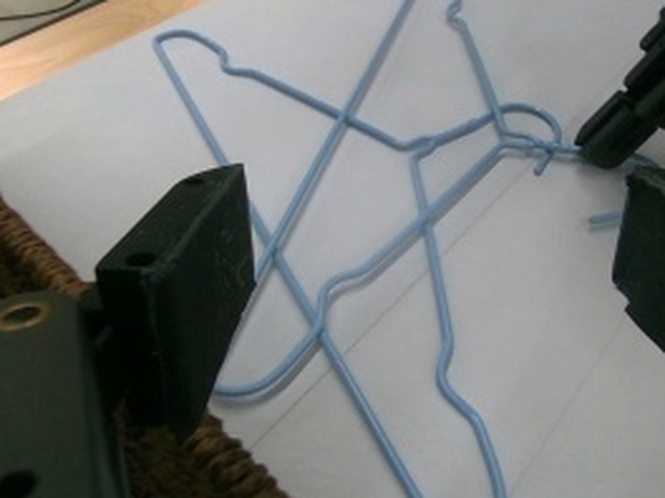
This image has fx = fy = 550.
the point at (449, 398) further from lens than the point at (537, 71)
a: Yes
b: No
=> b
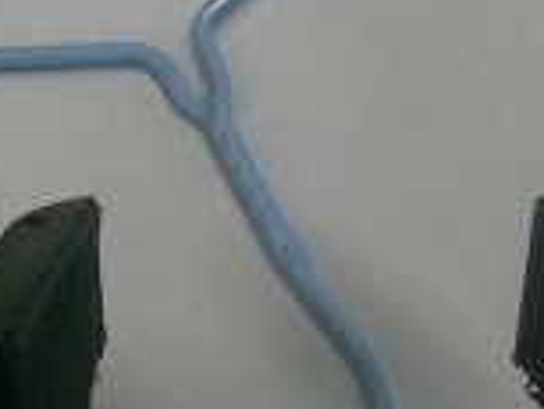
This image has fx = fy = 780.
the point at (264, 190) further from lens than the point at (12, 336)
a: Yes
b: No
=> a
